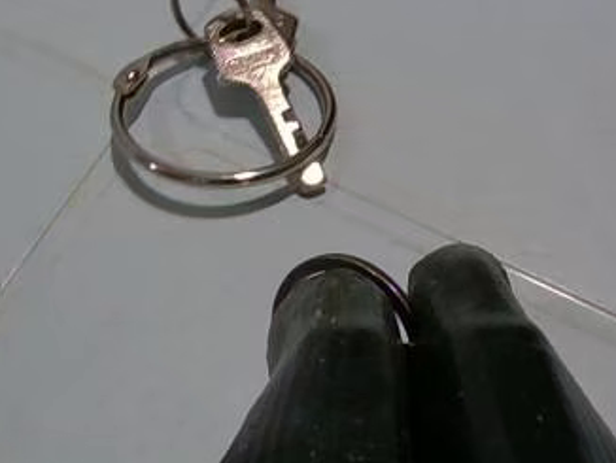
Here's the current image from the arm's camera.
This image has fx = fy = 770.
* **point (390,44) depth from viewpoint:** 155 millimeters
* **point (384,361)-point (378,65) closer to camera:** Point (384,361)
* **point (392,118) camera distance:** 143 millimeters
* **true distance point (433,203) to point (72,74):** 76 millimeters
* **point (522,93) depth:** 147 millimeters
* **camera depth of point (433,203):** 132 millimeters
